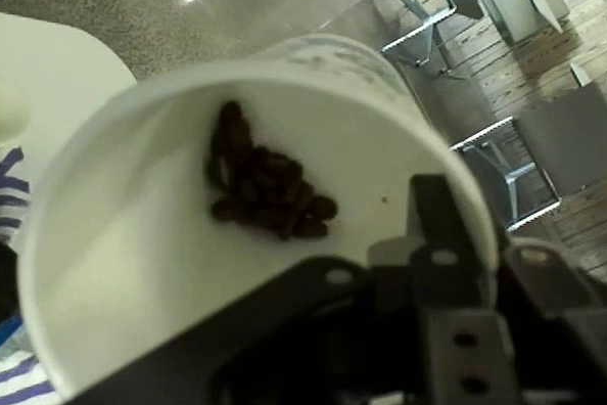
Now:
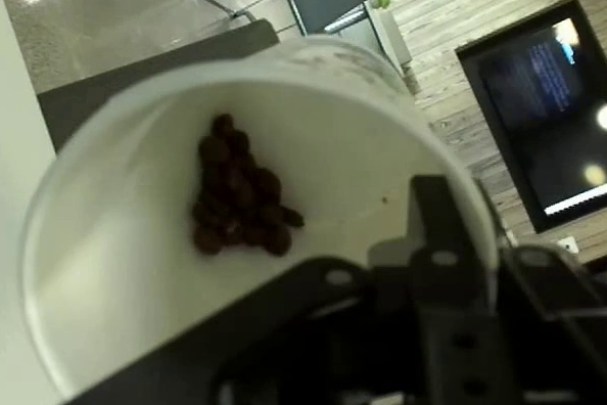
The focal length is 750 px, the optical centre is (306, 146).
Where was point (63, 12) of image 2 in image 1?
[215, 20]
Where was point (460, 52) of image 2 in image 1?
out of view
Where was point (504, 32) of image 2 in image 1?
out of view
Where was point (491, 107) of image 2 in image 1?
out of view
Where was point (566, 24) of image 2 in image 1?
out of view
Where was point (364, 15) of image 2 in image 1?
out of view
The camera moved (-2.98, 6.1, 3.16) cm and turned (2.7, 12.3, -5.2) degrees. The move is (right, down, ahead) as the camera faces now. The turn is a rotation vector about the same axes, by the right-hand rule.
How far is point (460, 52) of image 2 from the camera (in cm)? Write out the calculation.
In image 1: out of view, so can't triangulate
Depth ≈ 485.8 cm
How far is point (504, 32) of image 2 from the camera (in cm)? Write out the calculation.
In image 1: out of view, so can't triangulate
Depth ≈ 478.1 cm
